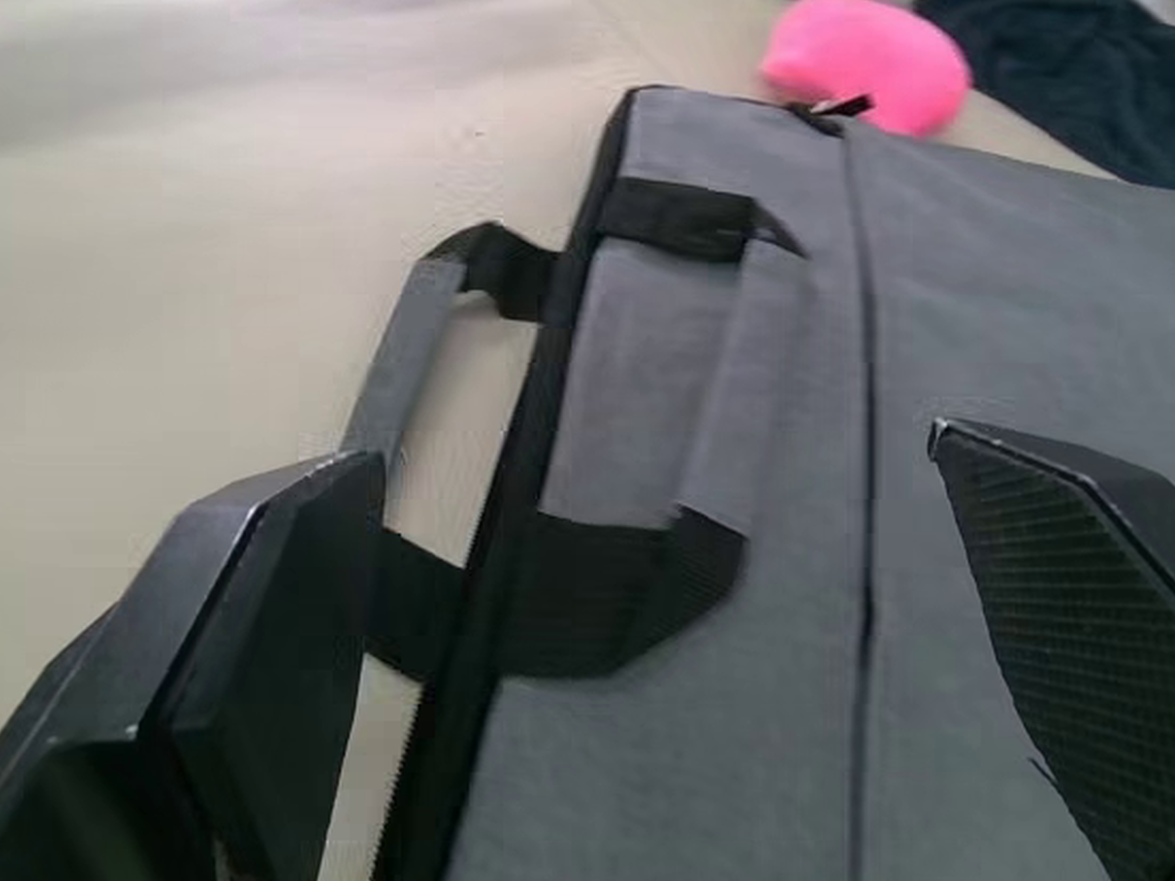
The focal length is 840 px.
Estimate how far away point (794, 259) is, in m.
0.278
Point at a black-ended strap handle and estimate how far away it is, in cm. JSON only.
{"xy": [489, 259], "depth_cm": 30.5}
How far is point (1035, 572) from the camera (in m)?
0.080
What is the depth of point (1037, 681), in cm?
8.0
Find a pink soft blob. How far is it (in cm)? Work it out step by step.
Position in the image: (920, 88)
Endpoints: (773, 34), (968, 91)
Size in the image = sqrt((968 - 773)^2 + (91 - 34)^2) = 203 px
Physical size ≈ 10.1 cm
Distance from the camera = focal length * physical size / size in the image = 840 * 10.1 / 203 = 41.8 cm
